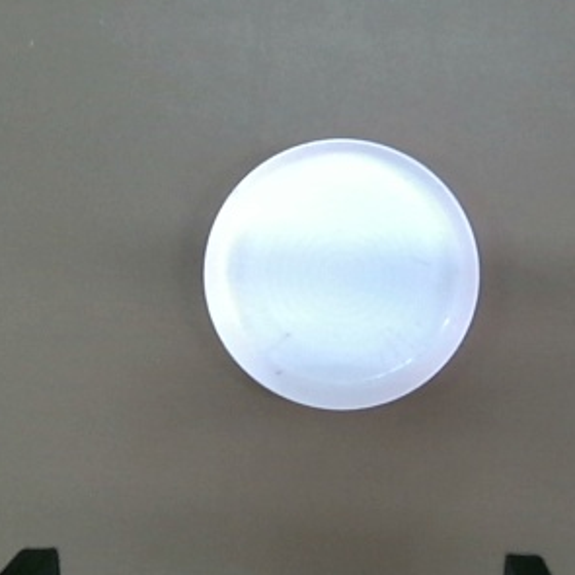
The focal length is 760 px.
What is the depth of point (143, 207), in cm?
51.7
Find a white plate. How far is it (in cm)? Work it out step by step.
Position in the image: (340, 260)
Opposite edges: (205, 273), (478, 273)
Size in the image = 478 - 205 = 273 px
Actual size ≈ 18.3 cm
Distance from the camera = focal length × actual size / size in the image = 760 × 18.3 / 273 = 50.9 cm
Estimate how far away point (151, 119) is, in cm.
50.5
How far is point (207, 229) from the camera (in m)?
0.519
